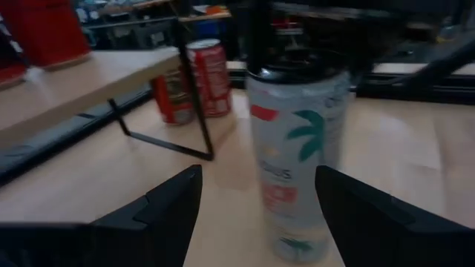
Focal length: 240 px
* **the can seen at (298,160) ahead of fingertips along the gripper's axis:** 1.3 in
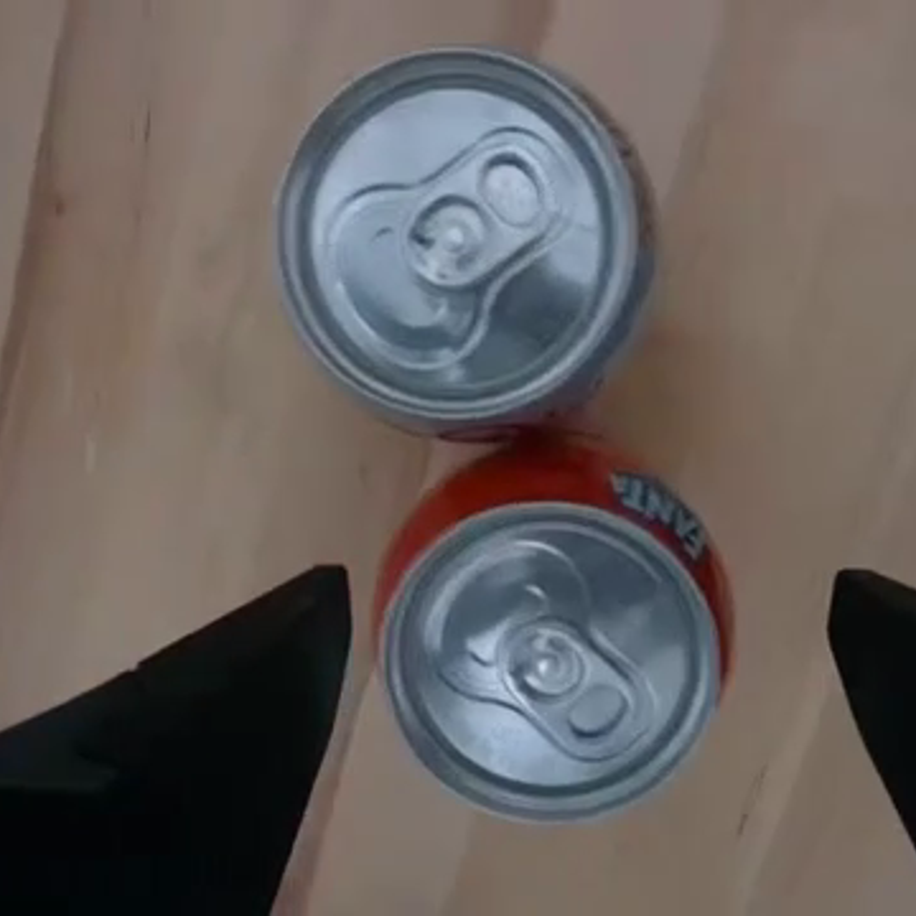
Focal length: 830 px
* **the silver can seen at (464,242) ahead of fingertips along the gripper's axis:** 1.2 in
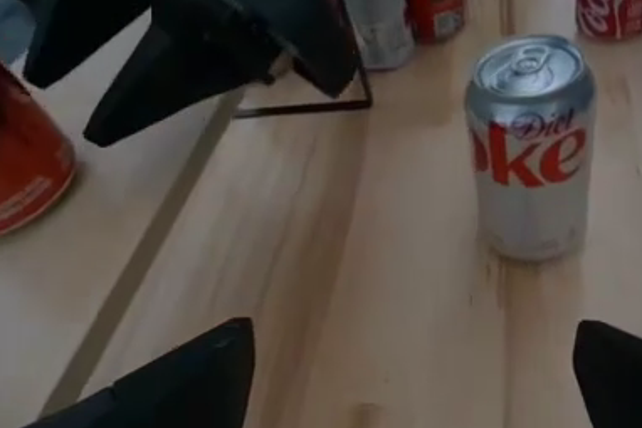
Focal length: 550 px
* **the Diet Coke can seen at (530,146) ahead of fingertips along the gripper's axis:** 6.7 in
